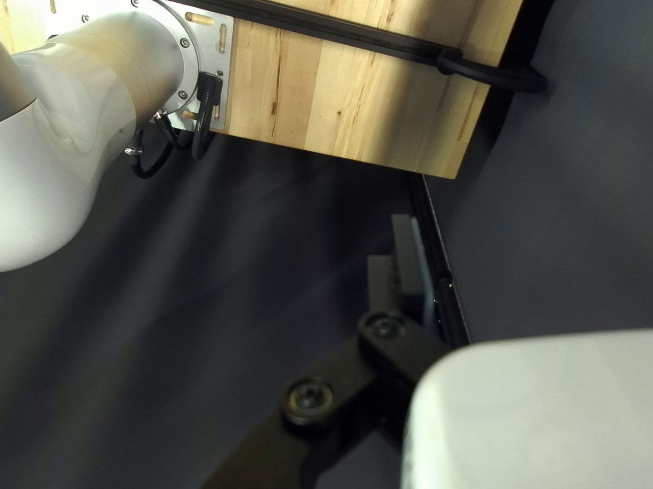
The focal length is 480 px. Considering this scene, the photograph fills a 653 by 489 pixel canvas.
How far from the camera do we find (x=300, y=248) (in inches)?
29.93

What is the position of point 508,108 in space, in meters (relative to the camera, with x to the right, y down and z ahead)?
(0.246, -0.184, 0.636)

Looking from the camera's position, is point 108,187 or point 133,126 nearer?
point 133,126

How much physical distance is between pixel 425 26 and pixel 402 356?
47.8 centimetres

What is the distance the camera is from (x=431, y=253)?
799 mm

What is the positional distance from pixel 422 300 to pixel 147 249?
67.0 cm

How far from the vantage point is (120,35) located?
1.346 feet

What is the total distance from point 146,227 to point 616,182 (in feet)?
2.05

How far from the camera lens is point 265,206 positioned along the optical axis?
81.6 cm

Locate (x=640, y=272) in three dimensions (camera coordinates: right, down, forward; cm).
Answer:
(27.3, 2.4, 40.3)

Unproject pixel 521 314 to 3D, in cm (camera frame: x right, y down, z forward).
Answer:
(23.9, 8.6, 57.7)

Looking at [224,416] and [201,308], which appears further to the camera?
[201,308]

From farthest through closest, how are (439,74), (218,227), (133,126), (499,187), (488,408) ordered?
1. (218,227)
2. (499,187)
3. (439,74)
4. (133,126)
5. (488,408)

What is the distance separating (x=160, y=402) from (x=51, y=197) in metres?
0.34

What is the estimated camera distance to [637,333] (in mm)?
77

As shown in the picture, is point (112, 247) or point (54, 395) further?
point (112, 247)

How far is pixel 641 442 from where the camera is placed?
0.198 feet

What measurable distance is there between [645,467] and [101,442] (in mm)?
574

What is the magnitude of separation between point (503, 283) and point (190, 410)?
0.42 m

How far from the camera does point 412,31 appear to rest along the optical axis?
49.8 cm

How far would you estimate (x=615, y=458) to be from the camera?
59 mm

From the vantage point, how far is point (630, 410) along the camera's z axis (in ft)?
0.21

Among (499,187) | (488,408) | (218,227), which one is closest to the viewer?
(488,408)
